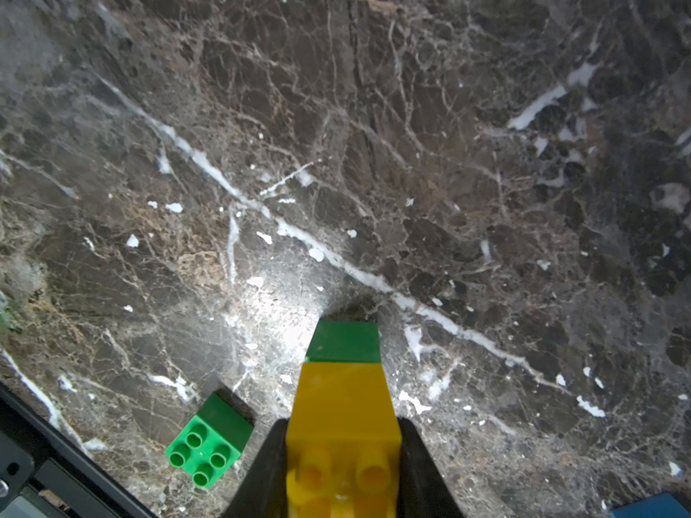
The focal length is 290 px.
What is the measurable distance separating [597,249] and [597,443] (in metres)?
0.101

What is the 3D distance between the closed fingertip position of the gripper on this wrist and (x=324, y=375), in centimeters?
1.8

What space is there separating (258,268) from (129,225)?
0.237 feet

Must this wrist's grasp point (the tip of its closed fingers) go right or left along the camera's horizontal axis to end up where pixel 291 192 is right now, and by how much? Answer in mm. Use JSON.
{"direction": "left", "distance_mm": 25}

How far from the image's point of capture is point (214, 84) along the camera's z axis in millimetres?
139

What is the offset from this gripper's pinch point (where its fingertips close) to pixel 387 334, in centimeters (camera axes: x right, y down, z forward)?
(2.4, -1.5, 6.2)

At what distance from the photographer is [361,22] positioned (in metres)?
0.131

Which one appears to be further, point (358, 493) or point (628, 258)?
point (628, 258)

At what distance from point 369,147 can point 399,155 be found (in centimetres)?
1.5

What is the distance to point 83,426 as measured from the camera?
17.7 centimetres

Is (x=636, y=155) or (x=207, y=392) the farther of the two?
(x=207, y=392)

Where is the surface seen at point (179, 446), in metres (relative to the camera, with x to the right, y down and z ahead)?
(-0.090, 0.095, 0.153)

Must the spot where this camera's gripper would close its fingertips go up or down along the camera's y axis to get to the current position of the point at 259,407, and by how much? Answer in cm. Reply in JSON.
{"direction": "down", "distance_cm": 2.8}

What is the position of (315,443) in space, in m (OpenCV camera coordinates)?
(-0.008, 0.046, 0.077)

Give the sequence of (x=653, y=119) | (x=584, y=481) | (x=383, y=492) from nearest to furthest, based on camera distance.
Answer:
(x=383, y=492), (x=653, y=119), (x=584, y=481)

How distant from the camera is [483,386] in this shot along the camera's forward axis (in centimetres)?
15.7

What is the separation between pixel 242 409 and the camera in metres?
0.169

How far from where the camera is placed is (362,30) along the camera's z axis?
0.132m

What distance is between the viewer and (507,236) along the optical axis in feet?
0.470

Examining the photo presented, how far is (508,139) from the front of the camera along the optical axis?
0.136 metres

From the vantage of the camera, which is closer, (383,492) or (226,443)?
(383,492)

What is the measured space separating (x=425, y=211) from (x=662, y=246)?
112 mm

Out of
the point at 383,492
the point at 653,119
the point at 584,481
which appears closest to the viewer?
the point at 383,492

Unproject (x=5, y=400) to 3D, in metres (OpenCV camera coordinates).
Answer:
(-0.216, 0.084, 0.178)

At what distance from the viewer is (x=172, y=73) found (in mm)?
139

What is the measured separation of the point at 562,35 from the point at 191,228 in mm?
189

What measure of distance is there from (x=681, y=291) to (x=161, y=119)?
0.264m
